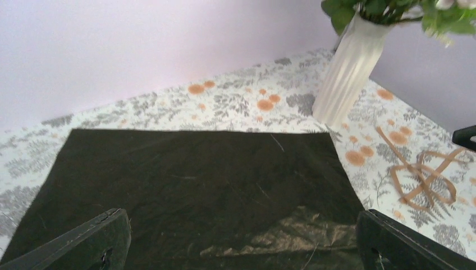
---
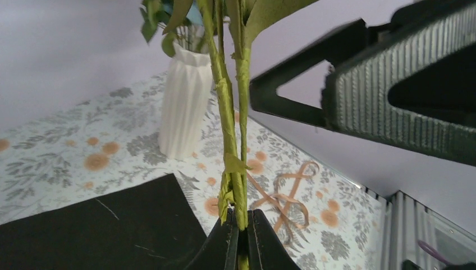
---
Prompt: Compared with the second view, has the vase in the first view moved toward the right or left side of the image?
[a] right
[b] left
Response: [a]

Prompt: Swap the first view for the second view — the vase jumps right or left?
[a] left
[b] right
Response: [a]

